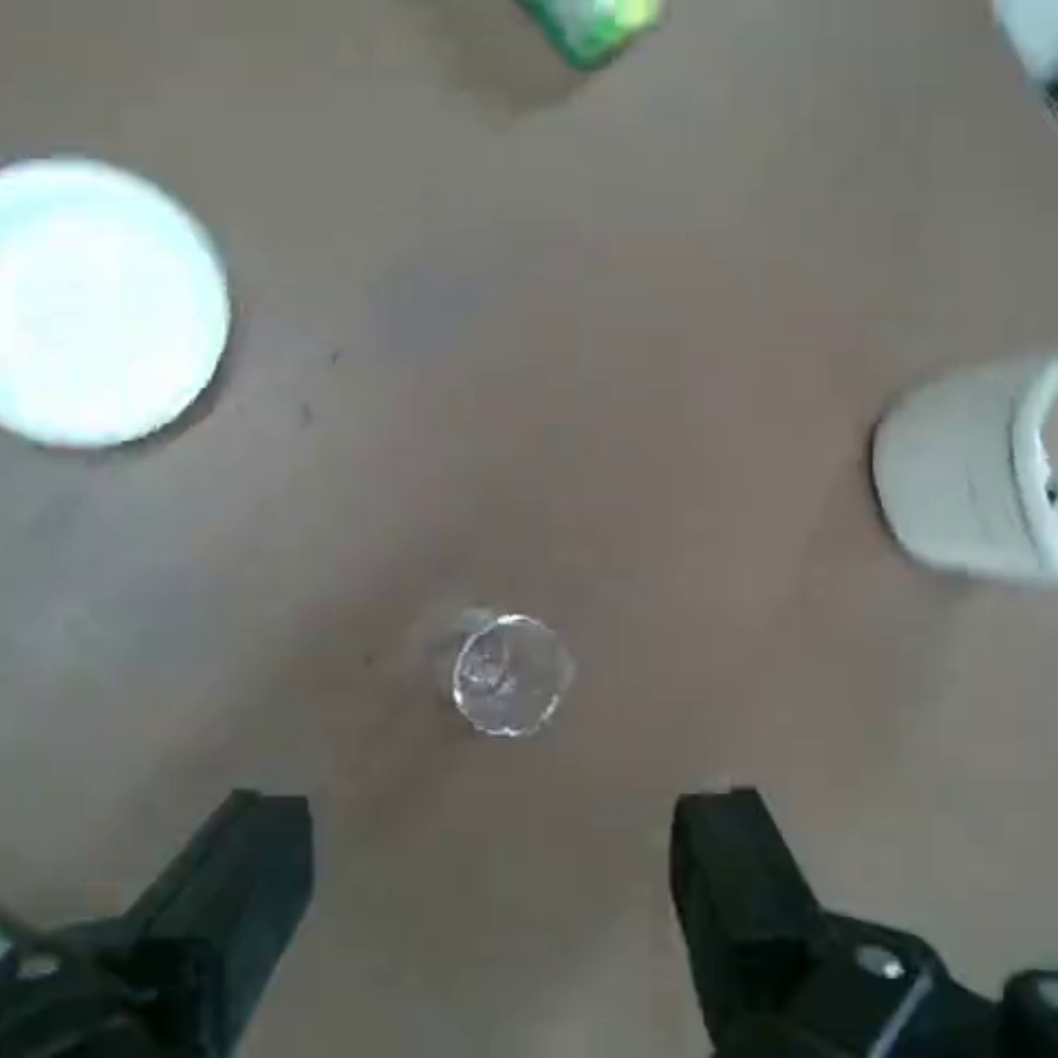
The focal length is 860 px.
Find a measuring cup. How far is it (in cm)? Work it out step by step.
Position in the image: (508, 673)
Edges: (455, 624), (553, 712)
Apparent size = √((553 - 455)² + (712 - 624)²) = 132 px
Real size ≈ 8.1 cm
Depth = focal length · real size / apparent size = 860 · 8.1 / 132 = 52.8 cm
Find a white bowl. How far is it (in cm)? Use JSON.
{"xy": [71, 298], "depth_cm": 39.9}
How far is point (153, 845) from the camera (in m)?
0.426
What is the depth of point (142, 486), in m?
0.419
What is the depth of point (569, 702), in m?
0.510
